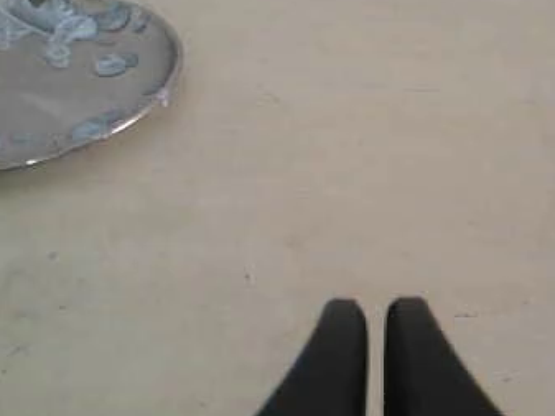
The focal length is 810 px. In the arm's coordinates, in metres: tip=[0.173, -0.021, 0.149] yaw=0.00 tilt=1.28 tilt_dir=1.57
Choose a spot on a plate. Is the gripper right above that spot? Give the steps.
Plate: pixel (0, 84)
Spot straight below the gripper: below the picture
Error right in the picture ≈ -0.221 m
Error up in the picture ≈ 0.326 m
Picture right, in the arm's axes = (cos(yaw), sin(yaw)) = (cos(0.00), sin(0.00)) = (1.000, 0.000)
Picture up, in the arm's axes = (-sin(yaw), cos(yaw)) = (0.000, 1.000)
Move = error right × picture right + error up × picture up = -0.221 × (1.000, 0.000) + 0.326 × (0.000, 1.000) = (-0.221, 0.326) m
Goal = tip + move = (0.173, -0.021) + (-0.221, 0.326) = (-0.048, 0.305) m
Length of the move = √((-0.221)² + 0.326²) = 0.394 m
Lined up (within 0.02 m)? 0.394 ≥ 0.02, so no
